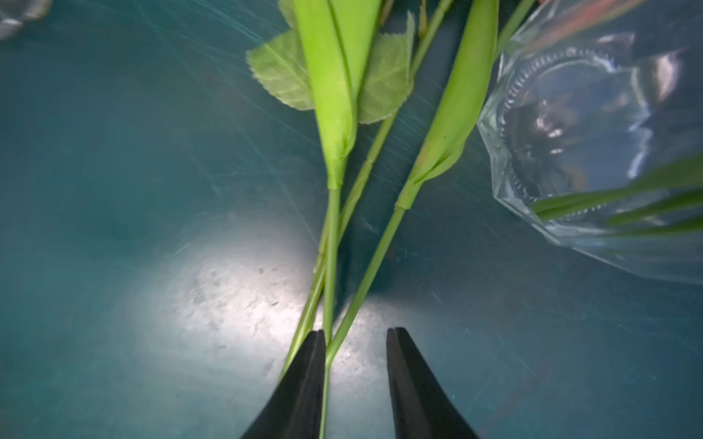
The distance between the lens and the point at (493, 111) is 11.9 centimetres.
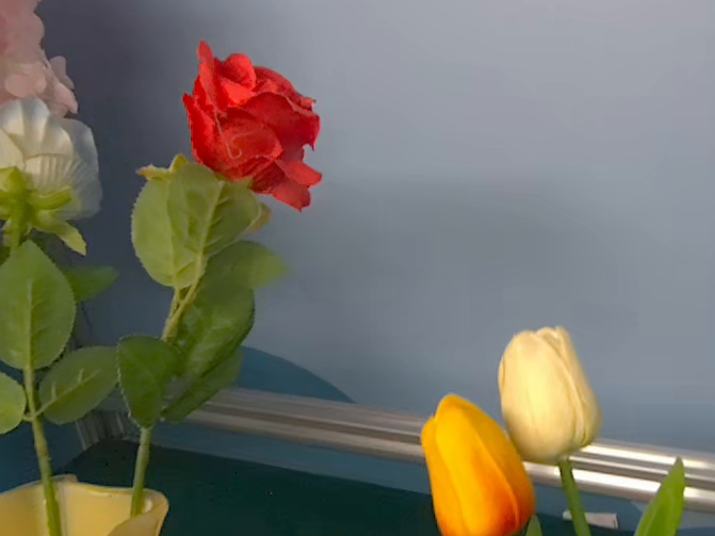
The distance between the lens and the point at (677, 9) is 43.0 centimetres.
